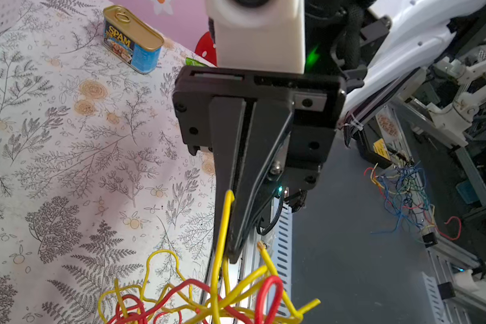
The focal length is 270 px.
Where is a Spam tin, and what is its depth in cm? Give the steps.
Location: (131, 38)
Edges: (116, 55), (142, 21)
Size in the image = √((142 - 116)² + (55 - 21)²) = 43 px
Actual size ≈ 7.0 cm
Distance from the camera = focal length · actual size / size in the image = 270 · 7.0 / 43 = 44.0 cm
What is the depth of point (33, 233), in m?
0.289
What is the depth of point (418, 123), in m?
1.041
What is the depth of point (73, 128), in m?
0.370
